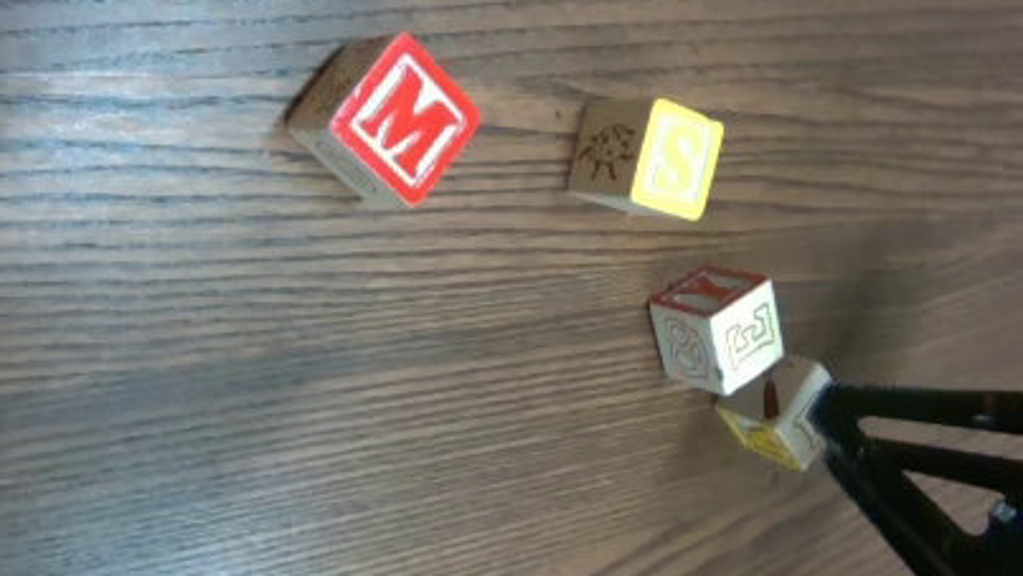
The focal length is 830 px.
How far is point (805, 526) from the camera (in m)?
0.37
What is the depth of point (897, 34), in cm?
31.7
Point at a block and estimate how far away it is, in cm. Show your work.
Pixel: (646, 145)
Edge pixels: (579, 138), (712, 172)
Size in the image = √((712 - 579)² + (172 - 138)²) = 137 px
Physical size ≈ 4.1 cm
Distance from the camera = focal length · physical size / size in the image = 830 · 4.1 / 137 = 24.8 cm
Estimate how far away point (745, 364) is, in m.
0.28
